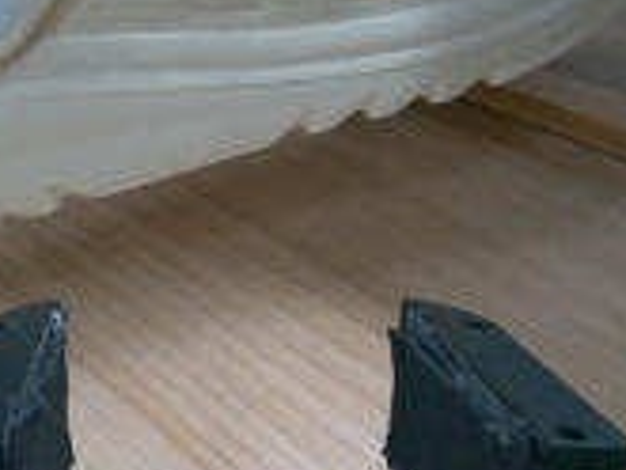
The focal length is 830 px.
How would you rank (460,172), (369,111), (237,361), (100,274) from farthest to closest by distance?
(460,172) > (100,274) > (237,361) > (369,111)

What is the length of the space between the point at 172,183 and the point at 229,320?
71mm

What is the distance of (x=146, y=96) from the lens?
180mm

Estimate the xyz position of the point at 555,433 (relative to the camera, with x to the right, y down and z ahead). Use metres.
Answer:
(0.021, 0.018, 0.076)

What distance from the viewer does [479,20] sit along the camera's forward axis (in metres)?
0.20

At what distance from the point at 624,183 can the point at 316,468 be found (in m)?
0.14

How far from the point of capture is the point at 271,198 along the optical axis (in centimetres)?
28.2

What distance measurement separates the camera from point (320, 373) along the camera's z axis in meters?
0.23

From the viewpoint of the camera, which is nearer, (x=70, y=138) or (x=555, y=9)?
(x=70, y=138)

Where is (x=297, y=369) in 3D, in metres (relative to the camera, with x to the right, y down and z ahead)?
(-0.005, 0.037, 0.227)

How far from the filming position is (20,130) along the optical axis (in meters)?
0.17

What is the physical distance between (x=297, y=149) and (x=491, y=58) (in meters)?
0.10

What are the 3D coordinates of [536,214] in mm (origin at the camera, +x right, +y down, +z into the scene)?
(67, -6, 271)

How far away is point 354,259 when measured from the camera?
259 mm

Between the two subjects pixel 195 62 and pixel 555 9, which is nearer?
pixel 195 62

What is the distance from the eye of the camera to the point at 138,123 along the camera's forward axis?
18.3cm

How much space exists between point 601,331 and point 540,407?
0.17 metres

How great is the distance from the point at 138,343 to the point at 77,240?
5.3 centimetres

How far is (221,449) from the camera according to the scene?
20.8 centimetres

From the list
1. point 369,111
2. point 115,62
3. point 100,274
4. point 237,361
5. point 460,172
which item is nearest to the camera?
point 115,62

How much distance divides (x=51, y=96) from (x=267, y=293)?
0.10m

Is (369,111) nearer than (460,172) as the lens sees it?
Yes

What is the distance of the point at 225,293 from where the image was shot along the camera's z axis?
0.819ft
